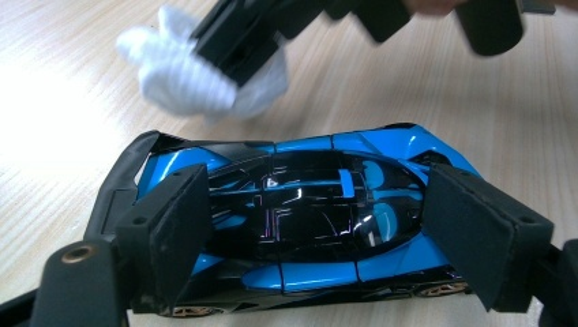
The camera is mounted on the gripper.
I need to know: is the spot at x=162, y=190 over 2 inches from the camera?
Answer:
yes
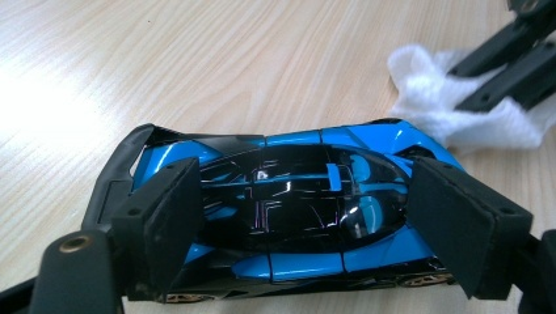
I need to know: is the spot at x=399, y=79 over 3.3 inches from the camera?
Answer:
yes
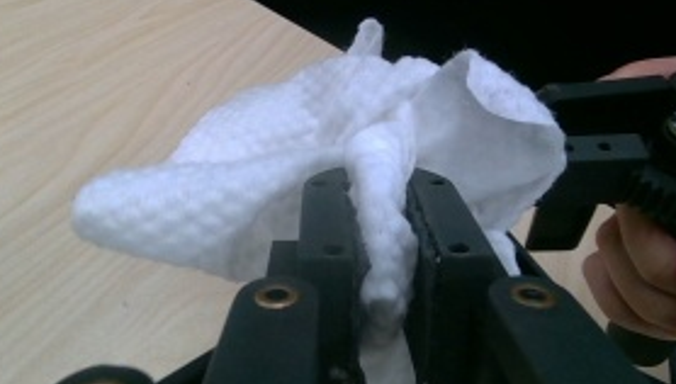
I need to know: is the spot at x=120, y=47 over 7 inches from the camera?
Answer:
yes
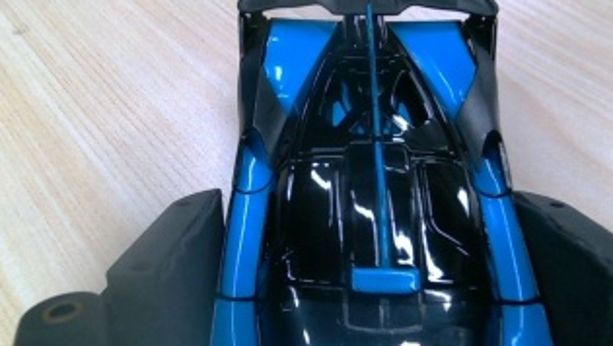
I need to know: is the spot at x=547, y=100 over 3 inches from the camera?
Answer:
yes
